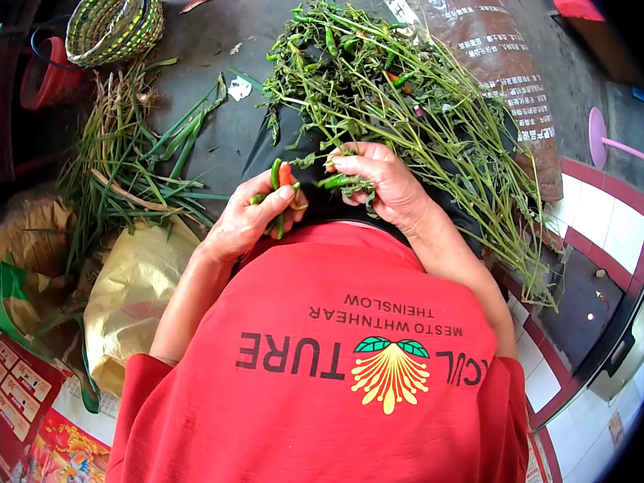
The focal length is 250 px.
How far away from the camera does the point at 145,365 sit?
0.19 m

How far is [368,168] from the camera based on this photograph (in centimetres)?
23.2

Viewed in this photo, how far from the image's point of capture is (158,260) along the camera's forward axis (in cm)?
57.8

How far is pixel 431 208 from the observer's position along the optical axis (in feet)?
0.81

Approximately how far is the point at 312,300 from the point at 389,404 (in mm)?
92

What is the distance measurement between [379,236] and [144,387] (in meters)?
0.30

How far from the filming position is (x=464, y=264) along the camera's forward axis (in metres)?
0.25

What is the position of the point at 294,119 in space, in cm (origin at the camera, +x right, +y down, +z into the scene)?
(-2.9, -14.3, 26.3)

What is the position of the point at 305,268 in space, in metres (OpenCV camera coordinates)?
(-0.013, 0.021, 0.188)

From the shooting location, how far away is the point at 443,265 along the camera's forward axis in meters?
0.26

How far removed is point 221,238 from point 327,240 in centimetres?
11.2

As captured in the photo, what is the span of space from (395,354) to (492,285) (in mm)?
185

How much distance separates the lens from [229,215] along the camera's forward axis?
0.790ft

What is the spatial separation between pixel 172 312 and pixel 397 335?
253mm

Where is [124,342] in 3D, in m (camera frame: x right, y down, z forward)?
(-0.350, 0.185, 0.313)

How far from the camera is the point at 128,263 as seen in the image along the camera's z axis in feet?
1.72

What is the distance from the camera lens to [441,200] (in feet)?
0.99
